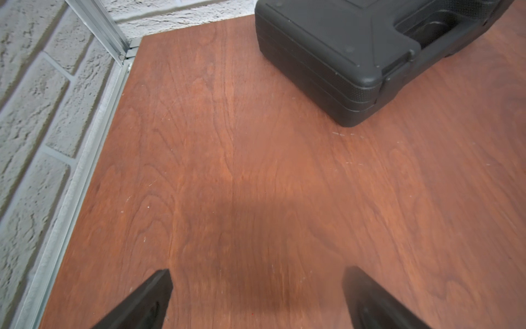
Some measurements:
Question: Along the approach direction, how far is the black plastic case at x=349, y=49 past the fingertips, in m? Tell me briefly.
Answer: Still 0.137 m.

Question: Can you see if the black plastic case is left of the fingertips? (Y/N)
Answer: N

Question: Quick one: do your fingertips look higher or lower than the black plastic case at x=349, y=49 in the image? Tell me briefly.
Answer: The fingertips are lower in the image.

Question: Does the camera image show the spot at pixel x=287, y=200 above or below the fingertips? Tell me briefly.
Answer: In the camera image, the spot at pixel x=287, y=200 is above the fingertips.

